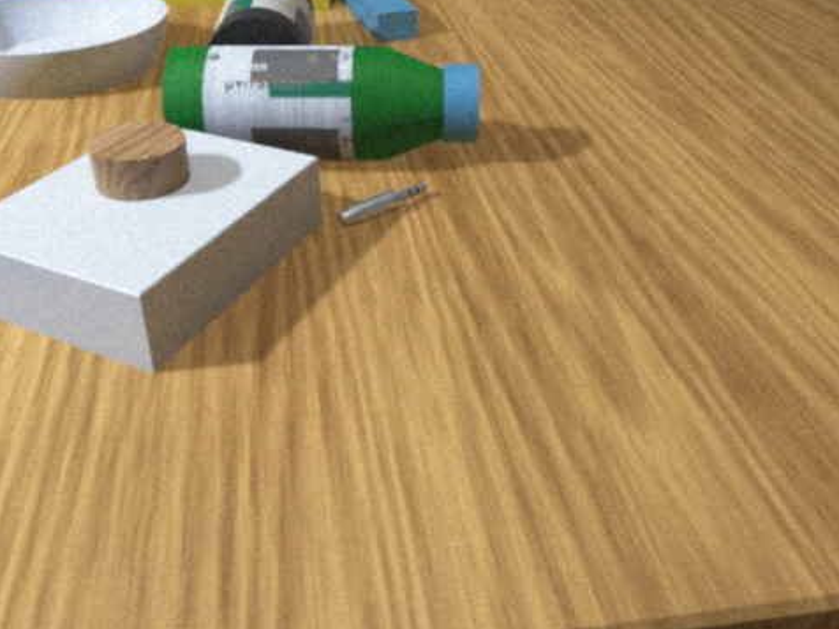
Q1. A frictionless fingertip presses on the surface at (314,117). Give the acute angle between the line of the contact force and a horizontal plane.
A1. 9 deg

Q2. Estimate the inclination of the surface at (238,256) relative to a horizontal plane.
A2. 90 deg

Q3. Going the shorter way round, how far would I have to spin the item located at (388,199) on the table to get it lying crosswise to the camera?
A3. 41 deg

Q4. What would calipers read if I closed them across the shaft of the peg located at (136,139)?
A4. 30 mm

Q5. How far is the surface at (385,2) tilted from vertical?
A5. 90 deg

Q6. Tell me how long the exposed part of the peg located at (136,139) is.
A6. 14 mm

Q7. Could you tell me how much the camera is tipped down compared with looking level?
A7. 36 deg

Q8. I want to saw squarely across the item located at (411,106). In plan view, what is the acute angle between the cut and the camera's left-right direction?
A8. 90 deg

